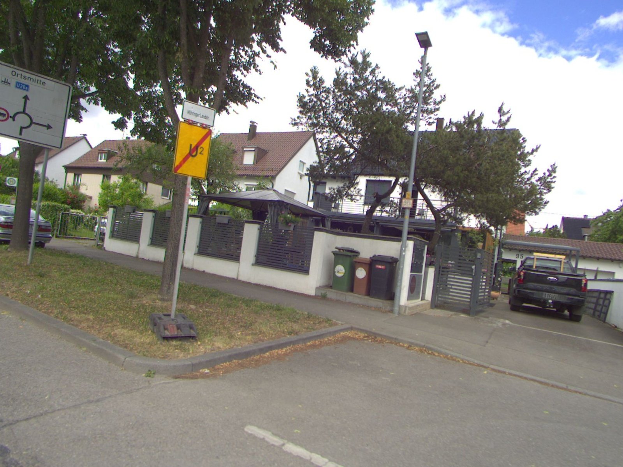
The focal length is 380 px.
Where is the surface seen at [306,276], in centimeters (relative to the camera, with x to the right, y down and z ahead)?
(-14, 113, 1029)

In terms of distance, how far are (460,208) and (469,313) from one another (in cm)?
269

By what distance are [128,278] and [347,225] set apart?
15.1 m

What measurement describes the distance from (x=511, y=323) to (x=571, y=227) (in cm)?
5901

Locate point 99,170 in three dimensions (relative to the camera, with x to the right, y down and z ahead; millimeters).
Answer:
(-22343, -6391, 41225)

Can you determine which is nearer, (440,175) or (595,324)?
(440,175)

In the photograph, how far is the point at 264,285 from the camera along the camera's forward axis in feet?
35.9

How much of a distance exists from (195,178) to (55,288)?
157 inches

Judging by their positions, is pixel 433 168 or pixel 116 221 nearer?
pixel 433 168

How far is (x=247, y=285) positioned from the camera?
10688 millimetres

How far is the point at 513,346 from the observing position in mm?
6942

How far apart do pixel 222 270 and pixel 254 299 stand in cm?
375

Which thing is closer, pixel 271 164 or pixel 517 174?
pixel 517 174

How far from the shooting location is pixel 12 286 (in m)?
6.55

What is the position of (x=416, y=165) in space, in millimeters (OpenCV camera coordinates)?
(2564, -1589, 9386)

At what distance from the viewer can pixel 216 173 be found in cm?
1450

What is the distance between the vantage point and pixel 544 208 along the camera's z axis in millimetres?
11119

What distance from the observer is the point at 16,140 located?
8678 mm

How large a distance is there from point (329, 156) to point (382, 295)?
359 centimetres

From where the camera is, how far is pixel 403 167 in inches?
354

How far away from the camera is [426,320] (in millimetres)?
8361

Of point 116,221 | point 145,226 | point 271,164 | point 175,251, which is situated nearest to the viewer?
point 175,251

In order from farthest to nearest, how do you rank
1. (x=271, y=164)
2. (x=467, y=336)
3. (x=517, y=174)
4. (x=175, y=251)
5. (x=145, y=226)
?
(x=271, y=164), (x=145, y=226), (x=517, y=174), (x=467, y=336), (x=175, y=251)
